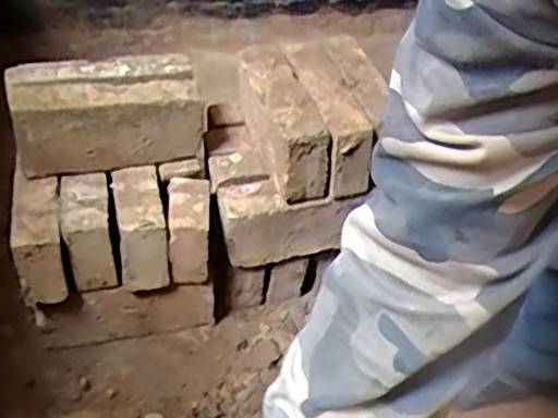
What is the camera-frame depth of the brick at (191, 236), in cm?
92.2
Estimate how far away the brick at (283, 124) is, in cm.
94.1
